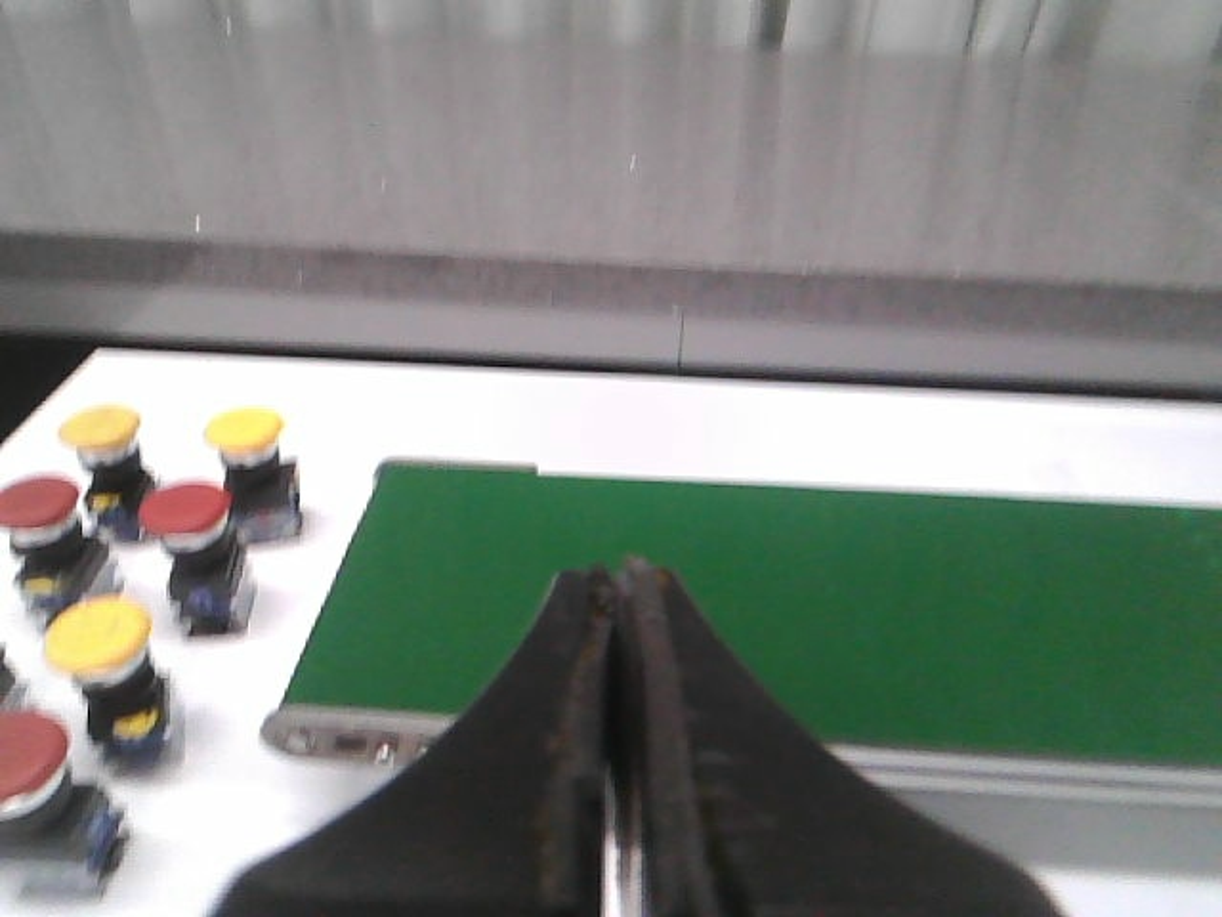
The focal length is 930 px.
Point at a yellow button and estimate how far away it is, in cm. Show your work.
Pixel: (100, 635)
Edges: (46, 636), (147, 636)
Size in pixels = 147 - 46 = 101 px
True size ≈ 3.8 cm
Distance from the camera = focal length * true size / size in pixels = 930 * 3.8 / 101 = 35.0 cm
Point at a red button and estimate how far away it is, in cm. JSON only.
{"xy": [35, 501], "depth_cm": 42.4}
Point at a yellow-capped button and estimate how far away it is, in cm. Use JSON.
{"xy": [239, 430], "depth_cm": 47.3}
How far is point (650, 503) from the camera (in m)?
0.444
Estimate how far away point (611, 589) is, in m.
0.112
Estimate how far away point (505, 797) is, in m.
0.064
